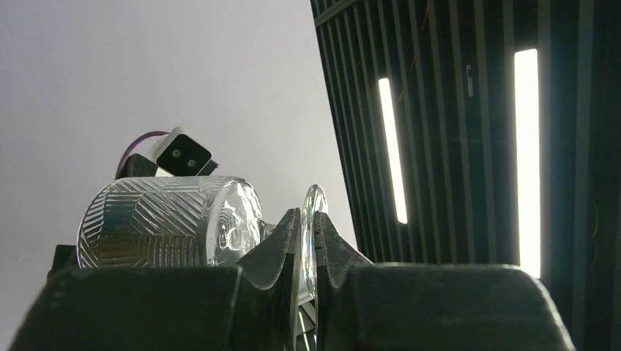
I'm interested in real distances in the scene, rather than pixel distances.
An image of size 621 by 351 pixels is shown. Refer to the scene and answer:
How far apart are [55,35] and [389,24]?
2082 mm

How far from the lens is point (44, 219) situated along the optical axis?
0.66m

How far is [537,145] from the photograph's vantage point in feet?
5.15

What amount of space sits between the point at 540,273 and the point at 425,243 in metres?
0.92

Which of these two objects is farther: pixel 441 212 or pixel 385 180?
pixel 385 180

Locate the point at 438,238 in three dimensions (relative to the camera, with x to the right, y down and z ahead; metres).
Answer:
(0.980, 0.473, 2.415)

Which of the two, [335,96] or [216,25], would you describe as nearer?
[216,25]

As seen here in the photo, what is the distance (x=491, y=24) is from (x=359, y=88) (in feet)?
3.95

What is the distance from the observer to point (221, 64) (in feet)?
2.50

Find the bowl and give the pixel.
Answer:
[158,230]

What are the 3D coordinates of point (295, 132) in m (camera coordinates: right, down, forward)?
(-0.040, -0.120, 0.867)

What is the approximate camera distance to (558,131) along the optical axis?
5.070ft

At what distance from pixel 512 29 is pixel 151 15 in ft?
5.56

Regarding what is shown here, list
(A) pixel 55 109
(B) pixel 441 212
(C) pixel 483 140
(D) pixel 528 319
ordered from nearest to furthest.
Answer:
(D) pixel 528 319 < (A) pixel 55 109 < (C) pixel 483 140 < (B) pixel 441 212

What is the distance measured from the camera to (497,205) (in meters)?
1.91

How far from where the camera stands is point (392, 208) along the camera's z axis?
2854 mm

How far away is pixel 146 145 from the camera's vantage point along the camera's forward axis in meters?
0.72

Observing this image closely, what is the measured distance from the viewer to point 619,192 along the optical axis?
1508mm
